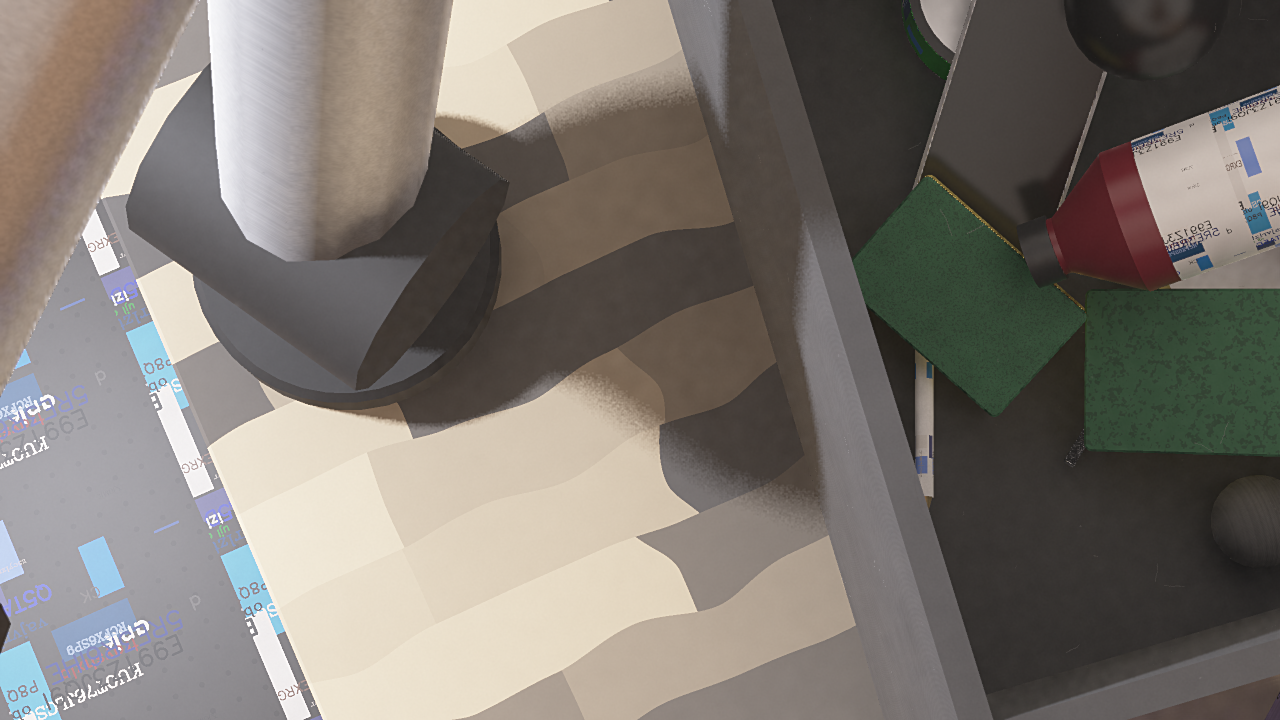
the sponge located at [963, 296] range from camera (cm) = 102.9
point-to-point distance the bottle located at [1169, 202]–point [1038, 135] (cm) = 10.5
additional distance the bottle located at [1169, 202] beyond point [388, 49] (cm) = 22.5
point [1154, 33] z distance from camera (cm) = 96.6
